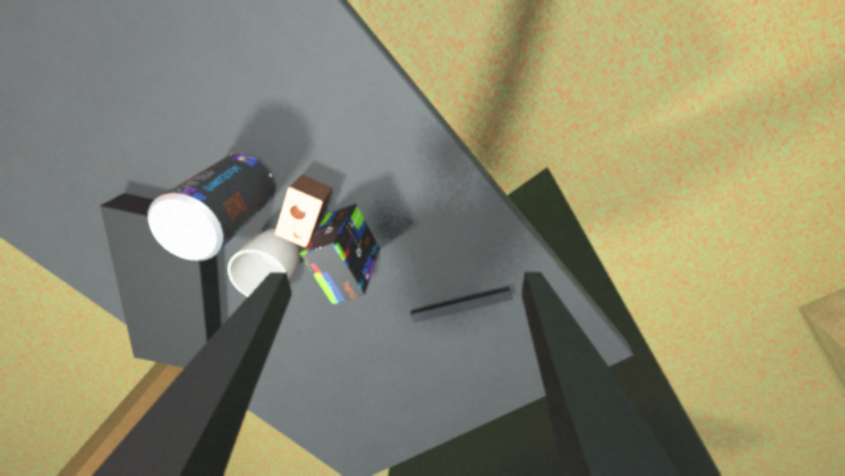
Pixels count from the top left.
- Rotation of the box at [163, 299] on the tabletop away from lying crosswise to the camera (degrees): 79
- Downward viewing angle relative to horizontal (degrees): 61
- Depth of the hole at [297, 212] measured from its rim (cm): 1.2
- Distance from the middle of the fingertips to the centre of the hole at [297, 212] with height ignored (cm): 18.2
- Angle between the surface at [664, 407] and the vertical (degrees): 0
